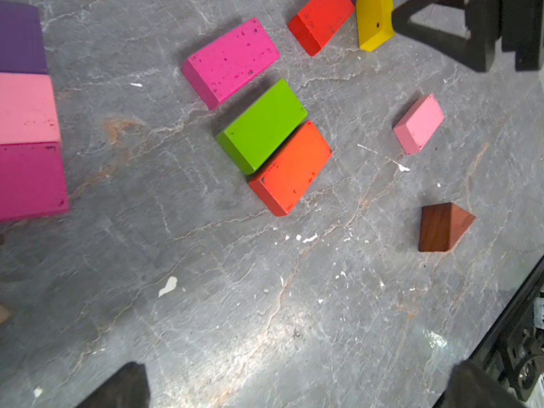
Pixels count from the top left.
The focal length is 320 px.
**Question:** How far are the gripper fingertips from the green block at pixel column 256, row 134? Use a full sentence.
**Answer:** The green block at pixel column 256, row 134 sits 14cm from the gripper's fingertips.

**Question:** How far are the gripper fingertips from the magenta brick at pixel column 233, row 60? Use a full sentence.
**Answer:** The magenta brick at pixel column 233, row 60 sits 17cm from the gripper's fingertips.

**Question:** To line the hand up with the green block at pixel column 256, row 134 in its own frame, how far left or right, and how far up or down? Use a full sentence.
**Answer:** The alignment correction needed for the green block at pixel column 256, row 134 in the gripper frame is 2cm left and 3cm up.

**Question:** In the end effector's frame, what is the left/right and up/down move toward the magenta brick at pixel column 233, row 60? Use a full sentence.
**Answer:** The in-plane displacement from the gripper axis to the magenta brick at pixel column 233, row 60 amounts to 4cm left and 7cm up.

